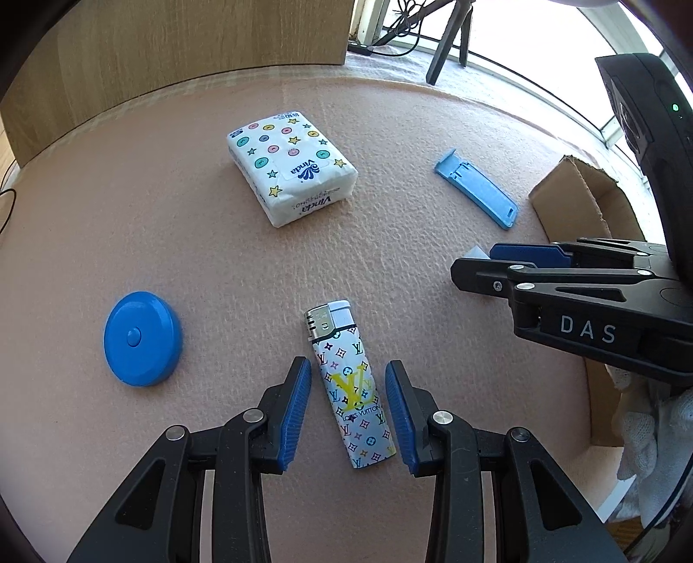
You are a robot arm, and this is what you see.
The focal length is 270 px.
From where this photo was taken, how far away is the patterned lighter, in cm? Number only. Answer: 11.8
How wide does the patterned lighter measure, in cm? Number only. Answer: 2.2
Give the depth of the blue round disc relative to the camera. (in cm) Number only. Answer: 10.2
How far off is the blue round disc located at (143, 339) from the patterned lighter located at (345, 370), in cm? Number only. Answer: 10.2
